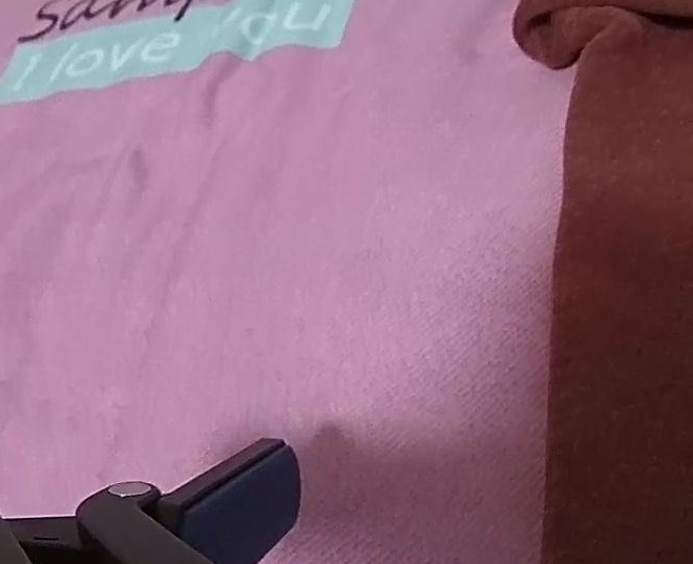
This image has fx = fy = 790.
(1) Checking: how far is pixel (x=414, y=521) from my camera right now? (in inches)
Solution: 6.2 inches
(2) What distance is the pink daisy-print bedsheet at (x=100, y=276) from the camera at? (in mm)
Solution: 238 millimetres
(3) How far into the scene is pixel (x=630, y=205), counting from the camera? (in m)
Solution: 0.183 metres
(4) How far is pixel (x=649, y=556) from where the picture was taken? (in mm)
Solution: 129 millimetres
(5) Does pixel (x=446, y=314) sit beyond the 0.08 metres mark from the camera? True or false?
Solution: true
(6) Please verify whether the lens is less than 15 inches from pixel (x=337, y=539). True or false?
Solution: true
